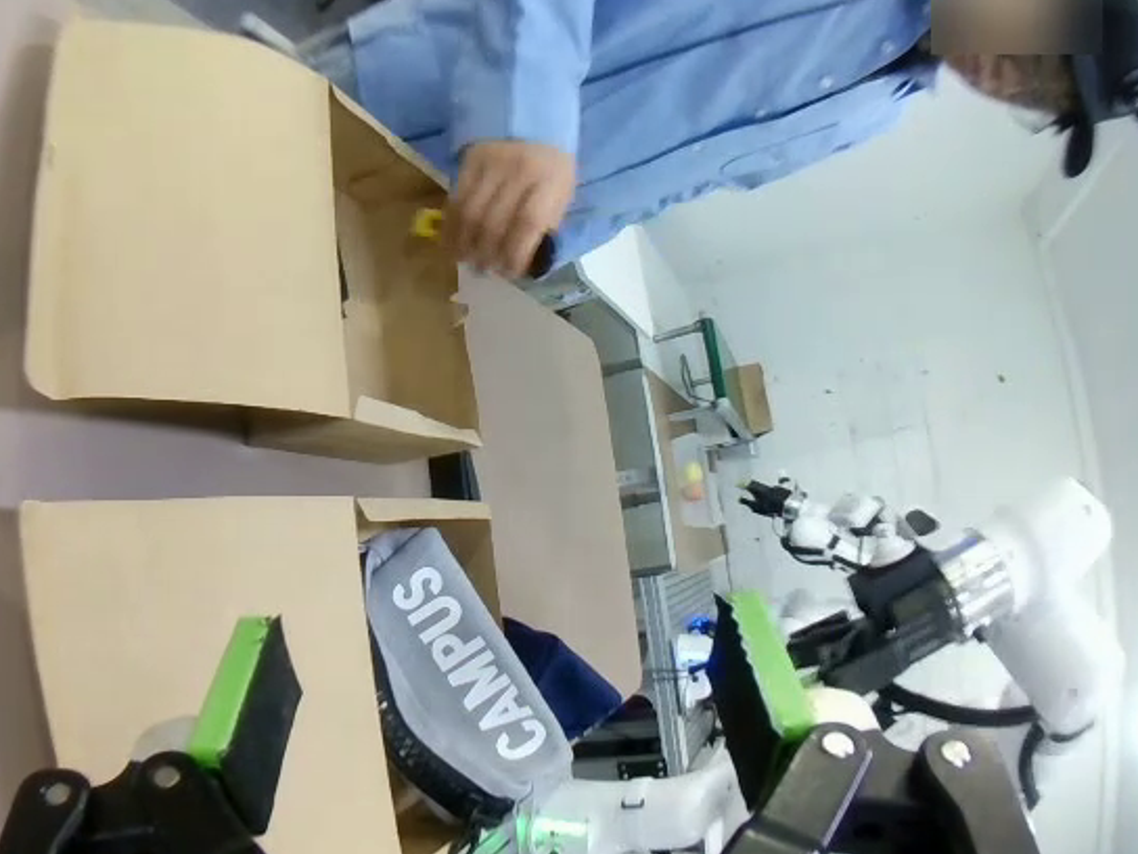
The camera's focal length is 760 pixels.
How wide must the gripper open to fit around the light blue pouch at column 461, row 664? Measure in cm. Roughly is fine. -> It's about 9 cm across.
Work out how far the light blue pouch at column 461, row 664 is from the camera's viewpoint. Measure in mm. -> Around 506 mm.
